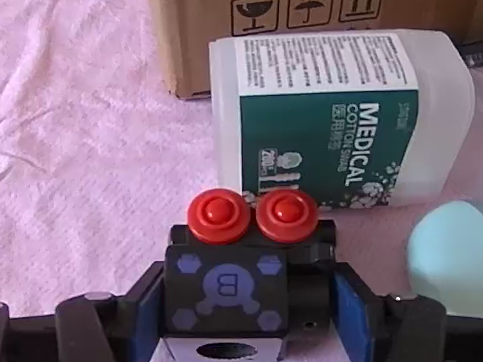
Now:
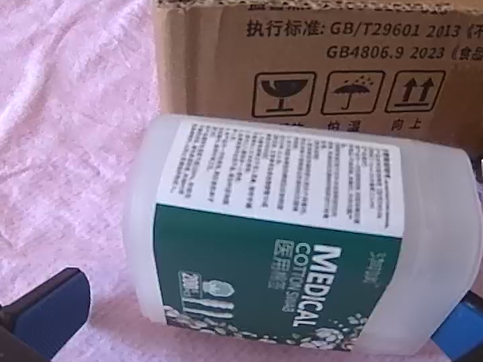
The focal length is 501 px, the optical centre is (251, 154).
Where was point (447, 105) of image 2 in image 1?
[390, 11]
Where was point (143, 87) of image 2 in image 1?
[134, 35]
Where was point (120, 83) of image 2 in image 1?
[114, 35]
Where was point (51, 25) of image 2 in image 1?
out of view
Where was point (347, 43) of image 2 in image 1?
out of view
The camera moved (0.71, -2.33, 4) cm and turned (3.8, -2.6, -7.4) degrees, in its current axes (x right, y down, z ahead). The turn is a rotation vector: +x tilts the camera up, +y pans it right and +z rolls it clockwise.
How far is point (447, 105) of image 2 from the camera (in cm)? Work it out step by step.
Same point in image 1: (390, 11)
Lens distortion: too large to triangulate
Depth by eye ≈ 17.8 cm
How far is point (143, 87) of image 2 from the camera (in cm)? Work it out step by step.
Same point in image 1: (134, 35)
Lens distortion: too large to triangulate
Depth by eye ≈ 23.3 cm
